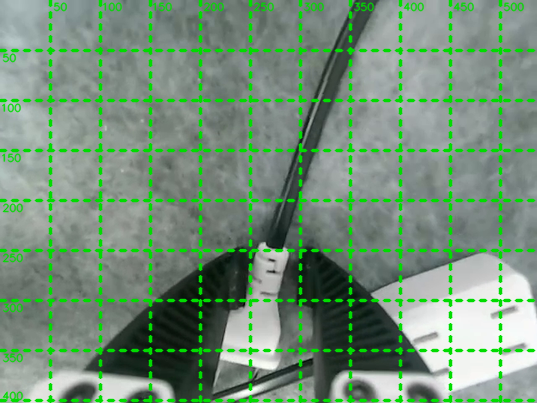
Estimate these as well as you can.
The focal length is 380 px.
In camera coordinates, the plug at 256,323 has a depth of 0.119 m.
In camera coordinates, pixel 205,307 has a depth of 0.098 m.
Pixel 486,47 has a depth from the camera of 0.100 m.
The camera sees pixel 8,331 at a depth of 0.132 m.
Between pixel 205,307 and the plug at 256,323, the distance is 0.026 m.
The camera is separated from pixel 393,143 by 0.108 m.
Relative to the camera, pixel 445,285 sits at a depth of 0.110 m.
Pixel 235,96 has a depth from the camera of 0.105 m.
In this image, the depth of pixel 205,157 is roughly 0.111 m.
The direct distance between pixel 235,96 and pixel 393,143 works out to 0.046 m.
